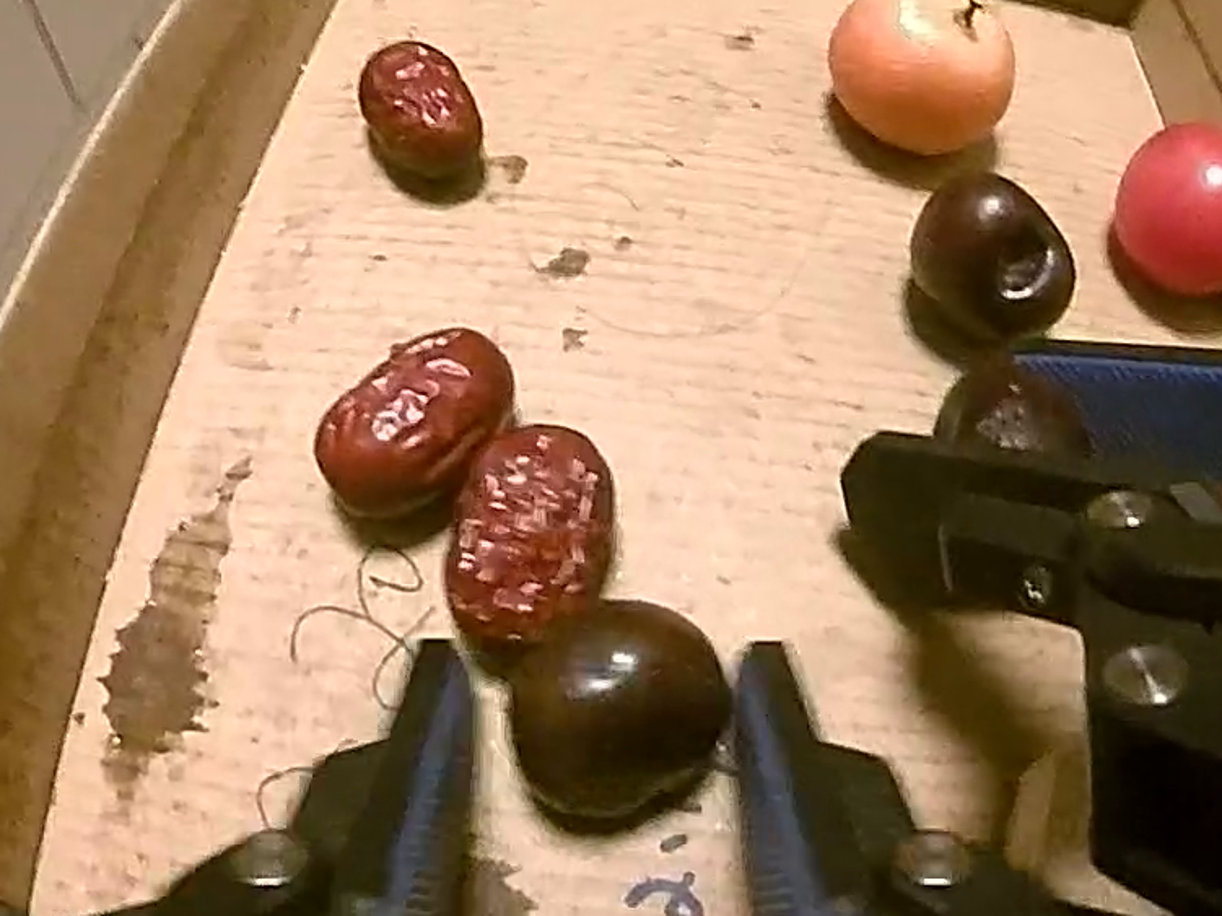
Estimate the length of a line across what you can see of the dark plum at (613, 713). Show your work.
Real size ≈ 2.6 cm
Opposite edges: (517, 762), (719, 661)
Size in pixels = √((719 - 517)² + (762 - 661)²) = 226 px
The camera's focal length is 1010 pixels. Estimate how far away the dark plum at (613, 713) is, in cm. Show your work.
Distance = focal length · real size / size in pixels = 1010 · 2.6 / 226 = 11.6 cm
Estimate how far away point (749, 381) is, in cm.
15.6
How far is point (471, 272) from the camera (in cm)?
16.6
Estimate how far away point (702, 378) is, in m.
0.156
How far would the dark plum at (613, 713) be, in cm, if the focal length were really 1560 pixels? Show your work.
Distance = focal length · real size / size in pixels = 1560 · 2.6 / 226 = 17.9 cm
